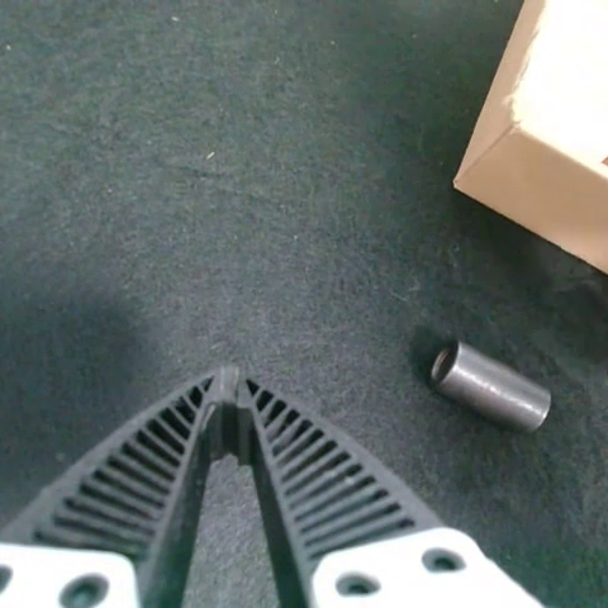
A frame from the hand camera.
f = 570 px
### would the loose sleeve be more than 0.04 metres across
No.

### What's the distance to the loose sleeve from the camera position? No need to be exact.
Judging by eye, the loose sleeve is 0.16 metres from the camera.

